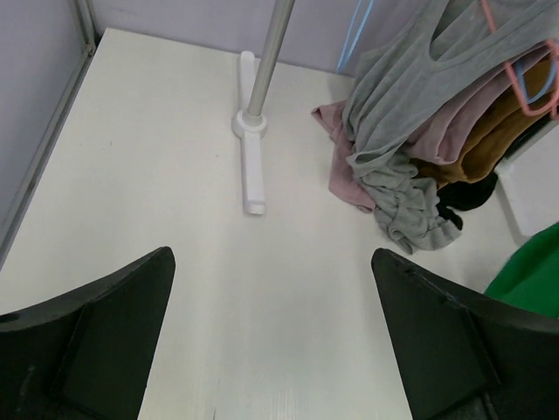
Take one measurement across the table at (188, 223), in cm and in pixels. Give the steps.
Actual size ≈ 53.2 cm
Opposite edges: (22, 223), (375, 223)
Size in pixels = 375 − 22 = 353 px
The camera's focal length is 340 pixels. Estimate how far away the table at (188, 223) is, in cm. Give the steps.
Distance from the camera = focal length × actual size / size in pixels = 340 × 53.2 / 353 = 51.2 cm
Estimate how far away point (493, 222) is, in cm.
65.2
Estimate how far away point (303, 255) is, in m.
0.530
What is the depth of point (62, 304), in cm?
8.5
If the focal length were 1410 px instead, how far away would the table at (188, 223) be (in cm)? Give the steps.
Distance from the camera = focal length × actual size / size in pixels = 1410 × 53.2 / 353 = 212.5 cm
